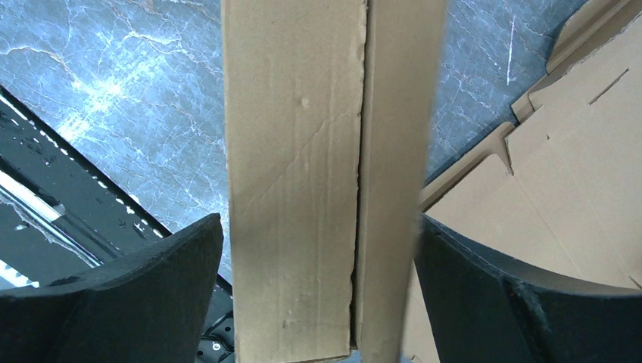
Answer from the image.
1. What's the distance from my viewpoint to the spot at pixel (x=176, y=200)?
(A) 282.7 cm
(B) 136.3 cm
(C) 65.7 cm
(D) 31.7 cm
(D)
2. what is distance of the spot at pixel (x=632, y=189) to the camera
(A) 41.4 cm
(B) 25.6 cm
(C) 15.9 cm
(A)
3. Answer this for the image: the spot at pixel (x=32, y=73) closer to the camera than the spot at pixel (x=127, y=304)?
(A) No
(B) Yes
(A)
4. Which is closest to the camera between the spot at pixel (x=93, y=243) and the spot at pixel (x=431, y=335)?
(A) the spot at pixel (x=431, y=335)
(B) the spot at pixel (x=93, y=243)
(B)
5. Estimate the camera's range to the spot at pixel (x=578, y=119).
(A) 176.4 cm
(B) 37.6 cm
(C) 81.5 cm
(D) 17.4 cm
(B)
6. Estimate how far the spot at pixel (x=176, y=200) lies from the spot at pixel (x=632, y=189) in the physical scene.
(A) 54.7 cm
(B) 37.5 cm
(A)
